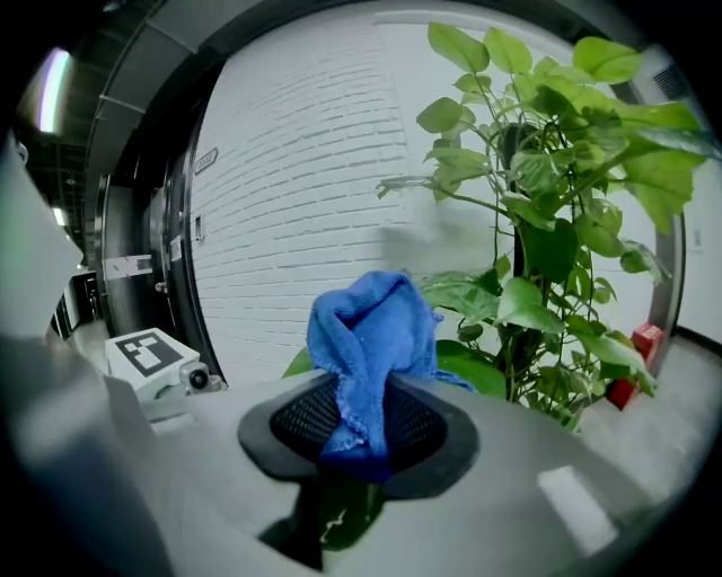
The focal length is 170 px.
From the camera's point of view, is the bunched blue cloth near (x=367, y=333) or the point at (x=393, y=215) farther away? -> The point at (x=393, y=215).
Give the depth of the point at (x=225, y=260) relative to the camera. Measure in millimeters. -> 786 mm.
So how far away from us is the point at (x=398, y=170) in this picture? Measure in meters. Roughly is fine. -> 0.56 m.
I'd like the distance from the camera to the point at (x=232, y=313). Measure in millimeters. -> 843 mm.
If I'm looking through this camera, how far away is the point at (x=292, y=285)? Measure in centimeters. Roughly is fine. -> 73 cm.
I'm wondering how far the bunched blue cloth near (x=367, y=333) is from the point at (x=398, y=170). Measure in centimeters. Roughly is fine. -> 67 cm.
